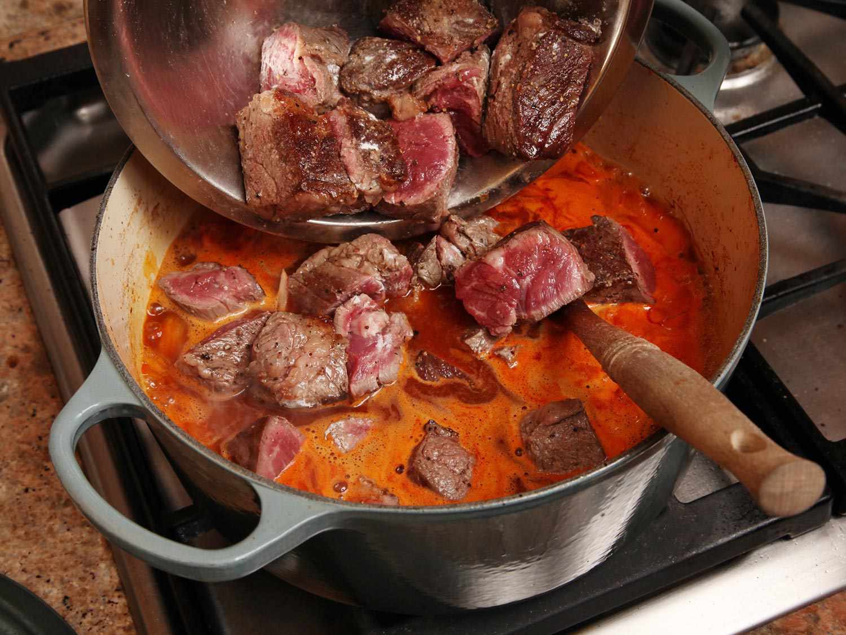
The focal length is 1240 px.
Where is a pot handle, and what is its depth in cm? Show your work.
Location: (149, 544)
Opposite edges: (52, 425), (276, 557)
Apparent span = √((276 - 52)² + (557 - 425)²) = 260 px
Actual span ≈ 9.5 cm
Depth = focal length · actual span / apparent span = 1240 · 9.5 / 260 = 45.3 cm
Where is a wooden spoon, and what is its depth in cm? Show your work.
Location: (699, 414)
Opposite edges: (564, 307), (813, 503)
Apparent span = √((813 - 564)² + (503 - 307)²) = 317 px
Actual span ≈ 11.4 cm
Depth = focal length · actual span / apparent span = 1240 · 11.4 / 317 = 44.6 cm
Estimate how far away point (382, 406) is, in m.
0.576
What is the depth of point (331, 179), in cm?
57.8
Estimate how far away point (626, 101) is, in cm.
65.0
